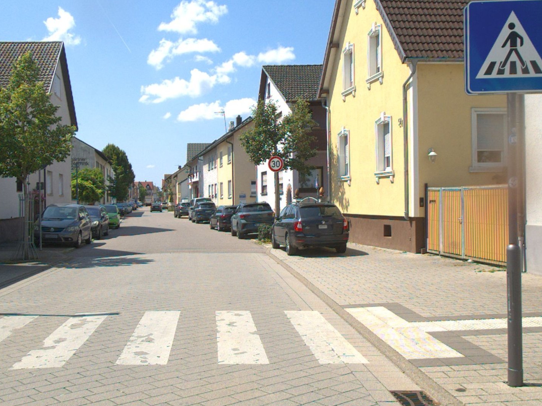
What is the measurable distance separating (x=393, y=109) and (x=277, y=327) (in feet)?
39.6

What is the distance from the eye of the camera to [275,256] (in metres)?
18.2

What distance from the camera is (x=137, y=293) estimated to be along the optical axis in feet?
35.6

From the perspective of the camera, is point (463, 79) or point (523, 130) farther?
point (523, 130)

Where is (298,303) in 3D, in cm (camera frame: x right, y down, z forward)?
(43, 152, 982)

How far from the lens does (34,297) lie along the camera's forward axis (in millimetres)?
10846

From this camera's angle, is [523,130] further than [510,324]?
Yes

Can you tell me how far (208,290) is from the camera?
11.2 meters

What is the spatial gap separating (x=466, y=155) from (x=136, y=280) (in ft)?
32.6

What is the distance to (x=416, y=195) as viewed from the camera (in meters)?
17.3

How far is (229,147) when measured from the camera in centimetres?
5113

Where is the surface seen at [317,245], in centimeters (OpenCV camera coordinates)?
(134, 117, 1759)

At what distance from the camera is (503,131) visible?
17.8 metres

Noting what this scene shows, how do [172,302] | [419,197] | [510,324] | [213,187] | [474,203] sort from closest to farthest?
[510,324]
[172,302]
[474,203]
[419,197]
[213,187]

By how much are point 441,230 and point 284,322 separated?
9516 millimetres

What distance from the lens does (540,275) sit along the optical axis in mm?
12031

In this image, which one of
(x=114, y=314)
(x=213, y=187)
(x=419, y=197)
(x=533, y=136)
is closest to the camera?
(x=114, y=314)

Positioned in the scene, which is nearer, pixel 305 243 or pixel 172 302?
pixel 172 302

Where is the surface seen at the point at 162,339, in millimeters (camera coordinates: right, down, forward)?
(-1262, 1512, 7137)

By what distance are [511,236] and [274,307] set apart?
6600mm

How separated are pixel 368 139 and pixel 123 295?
12.1 m

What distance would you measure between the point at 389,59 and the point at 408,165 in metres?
3.38

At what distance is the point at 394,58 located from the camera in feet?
60.7
